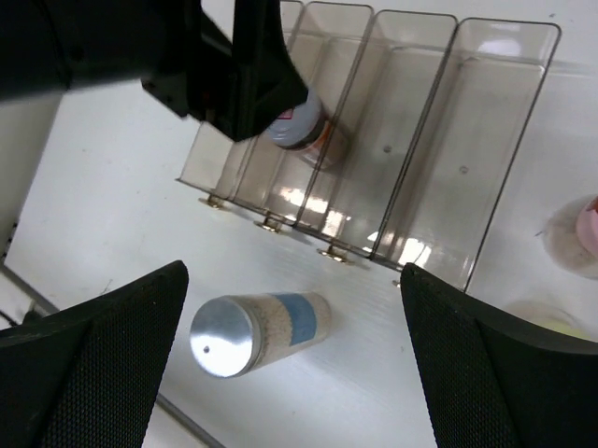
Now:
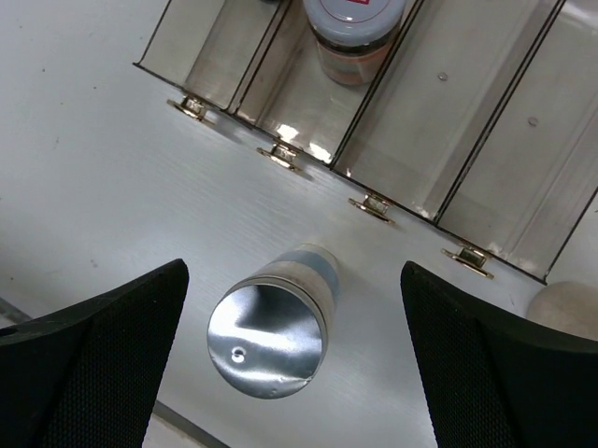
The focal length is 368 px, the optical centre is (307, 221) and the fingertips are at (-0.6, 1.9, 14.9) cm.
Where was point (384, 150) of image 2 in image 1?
[345, 210]
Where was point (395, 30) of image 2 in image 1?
[325, 125]
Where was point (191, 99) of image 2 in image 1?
[211, 195]
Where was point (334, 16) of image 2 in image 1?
[277, 130]
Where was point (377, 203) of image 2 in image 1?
[340, 250]
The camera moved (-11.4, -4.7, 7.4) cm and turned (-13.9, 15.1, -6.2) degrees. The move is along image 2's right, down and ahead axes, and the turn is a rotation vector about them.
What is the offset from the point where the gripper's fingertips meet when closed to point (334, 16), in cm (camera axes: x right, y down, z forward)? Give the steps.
Same point in image 1: (277, 130)
Lens distortion: small
Corrected for the turn = (277, 130) rotated by (13.9, -15.1, 6.2) degrees = (183, 9)
Disparity in x = 183 - 334 = -151 px
Pixels from centre = 183 - 307 = -124 px
Depth = (focal length · move right - pixels from centre · move ahead) / disparity = (368 · (-11.4) - (-124) · 7.4) / (-151) = (-4195.2 - (-917.6)) / (-151) = -3277.6 / (-151) = 21.7 cm
Right of the camera ≈ 1.7 cm
Down from the camera ≈ -12.2 cm
Offset = (right, down, depth) - fingertips = (1.7, -12.2, 21.7) - (-0.6, 1.9, 14.9) = (2.3, -14.1, 6.8) cm
Between the fingers? no
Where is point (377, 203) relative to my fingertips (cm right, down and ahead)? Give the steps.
Same point in image 1: (340, 250)
Lens distortion: small
Corrected for the turn = (340, 250) rotated by (13.9, -15.1, 6.2) degrees = (243, 158)
Disparity in x = 243 - 377 = -134 px
Pixels from centre = 243 - 307 = -64 px
Depth = (focal length · move right - pixels from centre · move ahead) / disparity = (368 · (-11.4) - (-64) · 7.4) / (-134) = (-4195.2 - (-473.6)) / (-134) = -3721.6 / (-134) = 27.8 cm
Right of the camera = (x - centre x) · depth / focal length = (377 - 307) · 27.8 / 368 = 5.3 cm
Down from the camera = (y - centre y) · depth / focal length = (203 - 221) · 27.8 / 368 = -1.4 cm
Offset = (right, down, depth) - fingertips = (5.3, -1.4, 27.8) - (-0.6, 1.9, 14.9) = (5.9, -3.3, 12.9) cm
Between the fingers? no
